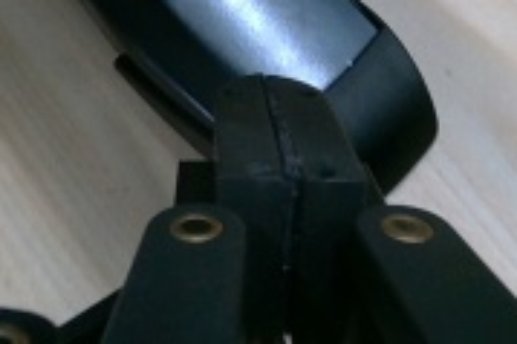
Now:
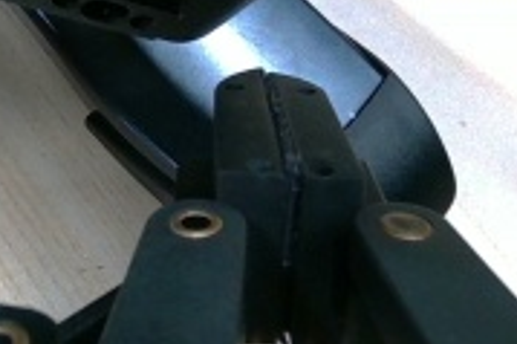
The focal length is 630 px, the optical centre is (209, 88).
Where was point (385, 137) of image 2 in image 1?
[378, 83]
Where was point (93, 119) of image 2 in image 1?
[123, 63]
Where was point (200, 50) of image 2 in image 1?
[217, 2]
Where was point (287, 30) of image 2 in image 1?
out of view
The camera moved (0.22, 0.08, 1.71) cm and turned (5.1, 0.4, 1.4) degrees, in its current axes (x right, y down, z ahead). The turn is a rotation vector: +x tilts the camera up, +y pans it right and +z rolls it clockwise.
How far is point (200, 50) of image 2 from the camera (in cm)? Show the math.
Match in image 1: (217, 2)
Lens distortion: small
Corrected for the turn = (217, 2) rotated by (-5.1, -0.4, -1.4) degrees = (211, 58)
Disparity in x = 211 - 200 = 11 px
Pixels from centre = 211 - 209 = 2 px
Depth = (focal length * move right - pixels from centre * move ahead) / disparity = (630 * 0.22 - 2 * 1.71) / 11 = (138.6 - 3.42) / 11 = 135.18 / 11 = 12.3 cm
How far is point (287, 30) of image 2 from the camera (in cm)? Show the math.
Match in image 1: out of view, so can't triangulate
Estimated depth ≈ 12.7 cm
